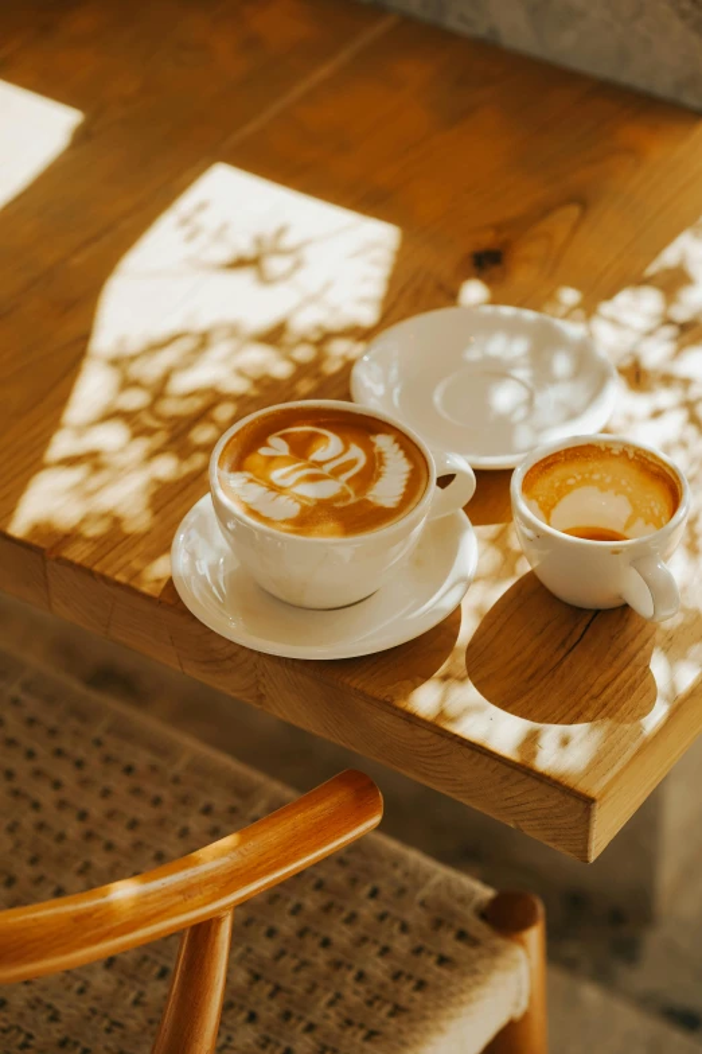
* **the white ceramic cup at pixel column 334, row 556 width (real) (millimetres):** 113
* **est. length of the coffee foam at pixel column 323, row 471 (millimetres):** 100
